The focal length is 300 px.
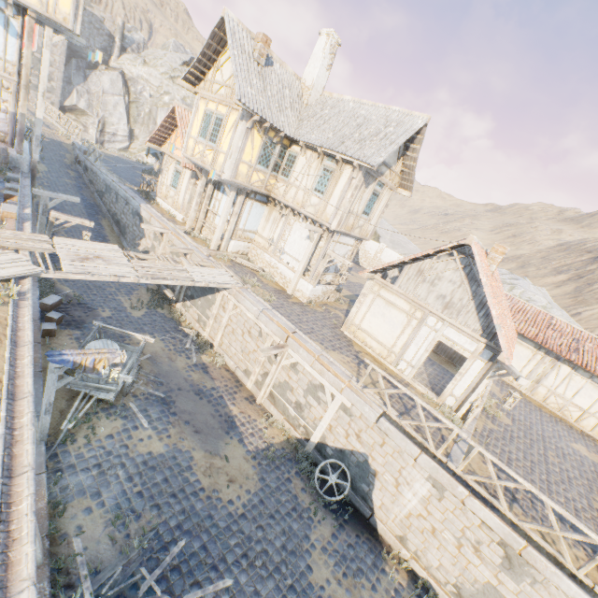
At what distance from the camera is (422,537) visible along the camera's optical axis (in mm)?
8805

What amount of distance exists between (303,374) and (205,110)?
43.4 ft

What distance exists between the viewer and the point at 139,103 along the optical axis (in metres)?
44.8

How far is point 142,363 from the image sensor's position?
11.8 metres

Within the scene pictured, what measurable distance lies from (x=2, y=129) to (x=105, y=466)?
16734 millimetres

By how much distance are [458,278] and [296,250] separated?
26.2ft

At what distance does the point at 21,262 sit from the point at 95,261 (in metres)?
1.88

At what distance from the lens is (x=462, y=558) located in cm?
817

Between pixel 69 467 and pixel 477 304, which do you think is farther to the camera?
pixel 477 304

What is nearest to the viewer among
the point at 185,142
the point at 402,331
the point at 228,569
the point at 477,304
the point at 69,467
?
the point at 228,569

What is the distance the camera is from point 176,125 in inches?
742

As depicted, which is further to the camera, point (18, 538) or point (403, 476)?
point (403, 476)

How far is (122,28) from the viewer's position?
42.1 metres

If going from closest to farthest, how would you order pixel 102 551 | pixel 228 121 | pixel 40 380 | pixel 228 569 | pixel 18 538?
pixel 18 538 < pixel 102 551 < pixel 228 569 < pixel 40 380 < pixel 228 121

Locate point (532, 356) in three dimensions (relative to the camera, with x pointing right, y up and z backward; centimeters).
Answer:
(1346, -332, -1727)

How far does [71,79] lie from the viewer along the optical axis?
40469 millimetres

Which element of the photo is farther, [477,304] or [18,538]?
[477,304]

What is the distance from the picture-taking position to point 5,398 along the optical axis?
16.7ft

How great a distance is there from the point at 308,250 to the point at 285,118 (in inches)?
254

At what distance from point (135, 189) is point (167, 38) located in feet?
243

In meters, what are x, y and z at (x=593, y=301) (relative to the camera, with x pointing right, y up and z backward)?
(44.68, -0.35, -45.31)

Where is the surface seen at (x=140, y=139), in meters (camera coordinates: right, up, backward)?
(-23.59, 23.73, -44.53)

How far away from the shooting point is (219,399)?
11.7 metres
